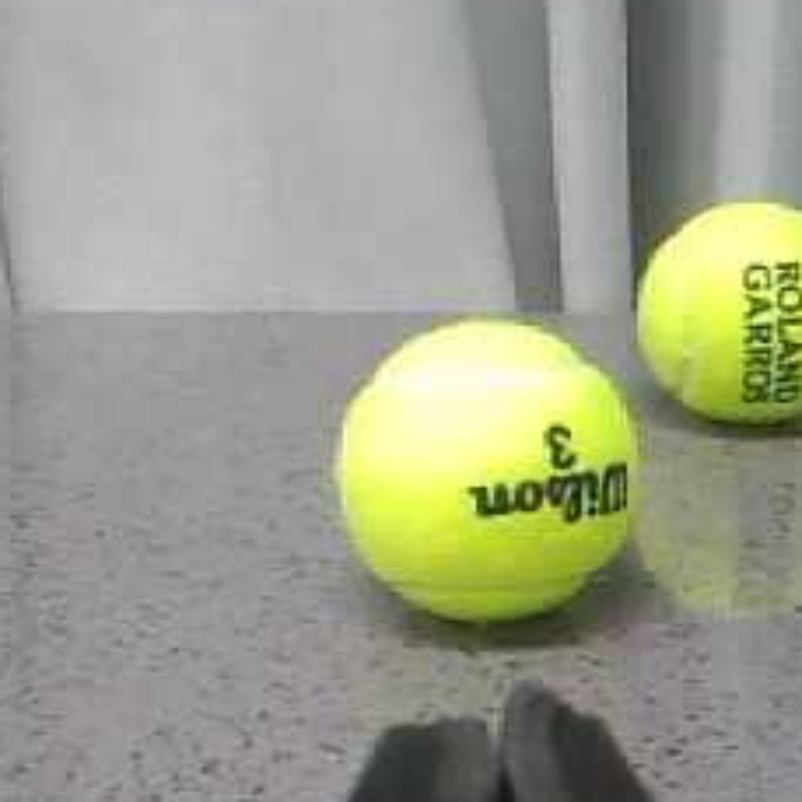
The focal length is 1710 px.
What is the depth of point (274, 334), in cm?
64.7
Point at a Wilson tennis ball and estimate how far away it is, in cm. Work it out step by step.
Location: (481, 443)
Opposite edges: (337, 472), (635, 472)
Span in pixels = 635 − 337 = 298 px
Physical span ≈ 6.6 cm
Distance = focal length × physical span ÷ span in pixels = 1710 × 6.6 ÷ 298 = 37.9 cm
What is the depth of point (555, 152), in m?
0.650
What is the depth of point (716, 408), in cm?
51.6
